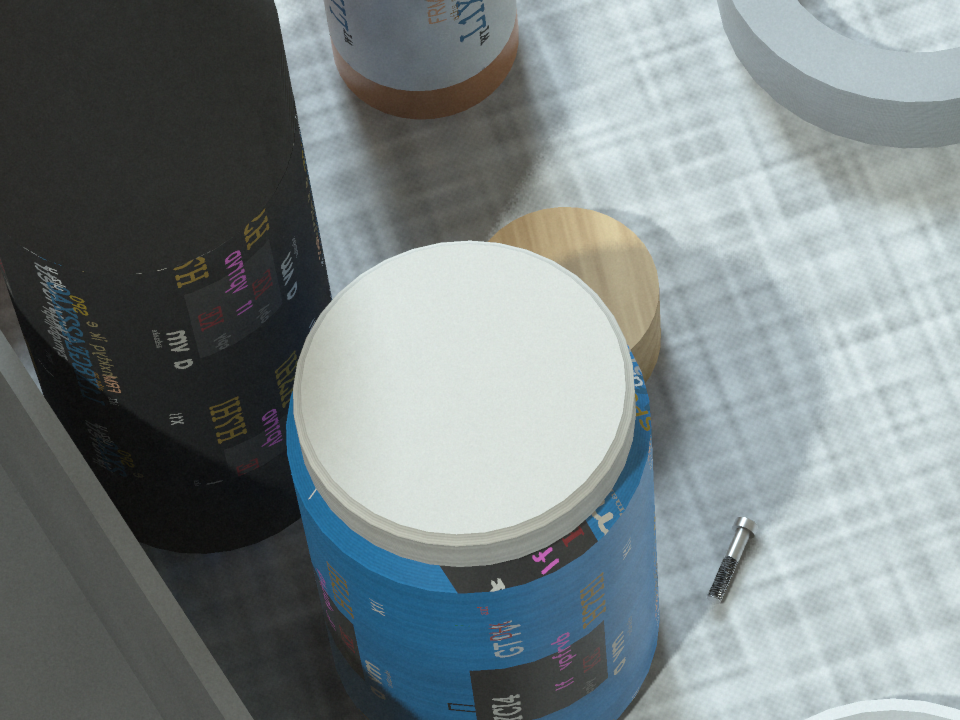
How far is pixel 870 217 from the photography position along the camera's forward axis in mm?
1070

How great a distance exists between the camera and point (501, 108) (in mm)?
1092

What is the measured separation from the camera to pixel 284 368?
0.972 m

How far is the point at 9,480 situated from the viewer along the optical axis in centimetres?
104.5

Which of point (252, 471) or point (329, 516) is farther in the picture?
point (252, 471)

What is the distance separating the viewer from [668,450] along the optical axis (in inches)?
41.02

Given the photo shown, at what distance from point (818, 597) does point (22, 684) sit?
0.202 meters

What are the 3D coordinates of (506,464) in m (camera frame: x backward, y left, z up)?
(-0.893, -0.006, -0.023)

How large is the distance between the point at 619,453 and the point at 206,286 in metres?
0.102

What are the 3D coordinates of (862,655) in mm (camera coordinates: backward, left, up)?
(-1013, -96, -74)

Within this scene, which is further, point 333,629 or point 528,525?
point 333,629

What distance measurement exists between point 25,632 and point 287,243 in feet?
0.496

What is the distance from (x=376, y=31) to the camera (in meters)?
1.056

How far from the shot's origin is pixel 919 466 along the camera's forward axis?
103.6cm

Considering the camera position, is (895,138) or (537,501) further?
(895,138)

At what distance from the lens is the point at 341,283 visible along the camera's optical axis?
1070 mm

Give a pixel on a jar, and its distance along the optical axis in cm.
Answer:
[477,490], 89.1 cm

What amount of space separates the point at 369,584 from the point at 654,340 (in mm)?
156
